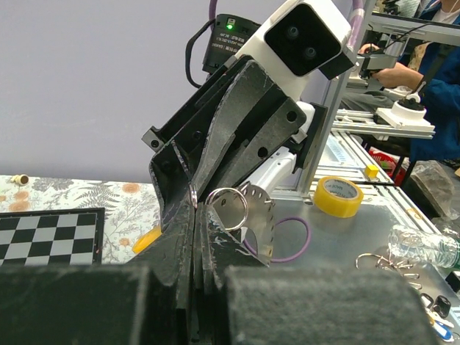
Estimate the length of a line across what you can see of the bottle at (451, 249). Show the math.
Actual size ~ 6.0 cm
Opposite edges: (448, 268), (454, 238)
Apparent size = sqrt((454 - 448)**2 + (268 - 238)**2) = 31 px
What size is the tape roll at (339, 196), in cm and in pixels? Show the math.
Actual size ~ 10.2 cm
Opposite edges: (316, 189), (359, 205)
Apparent size = sqrt((359 - 316)**2 + (205 - 189)**2) = 46 px
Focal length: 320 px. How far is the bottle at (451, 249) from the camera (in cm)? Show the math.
Distance = focal length * actual size / apparent size = 320 * 6.0 / 31 = 61.9 cm
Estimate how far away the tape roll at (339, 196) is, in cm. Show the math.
Distance = focal length * actual size / apparent size = 320 * 10.2 / 46 = 71.0 cm
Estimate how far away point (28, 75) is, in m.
0.654
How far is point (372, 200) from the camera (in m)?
0.805
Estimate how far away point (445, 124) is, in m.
1.324
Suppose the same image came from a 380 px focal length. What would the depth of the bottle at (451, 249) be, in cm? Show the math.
Distance = focal length * actual size / apparent size = 380 * 6.0 / 31 = 73.5 cm
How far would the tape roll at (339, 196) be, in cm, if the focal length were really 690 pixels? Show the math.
Distance = focal length * actual size / apparent size = 690 * 10.2 / 46 = 153.0 cm
